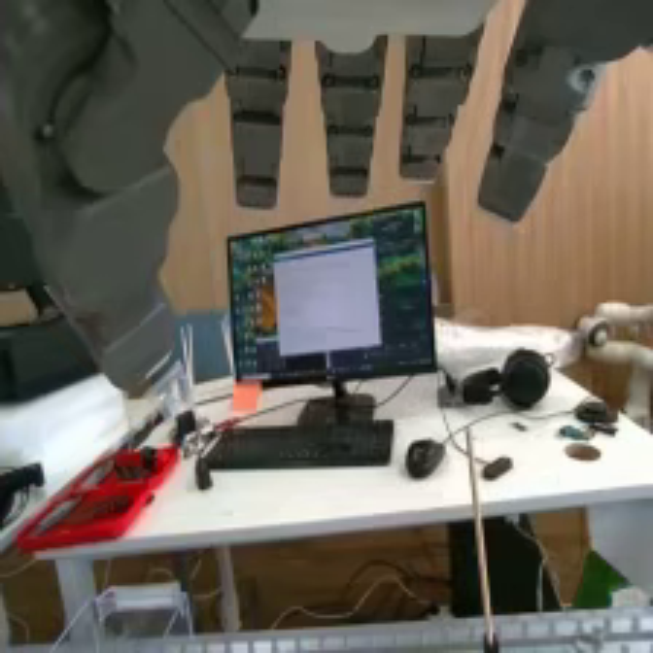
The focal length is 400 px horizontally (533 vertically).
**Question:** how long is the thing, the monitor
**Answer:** 21.0 inches

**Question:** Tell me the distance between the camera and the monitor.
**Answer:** 41.3 inches

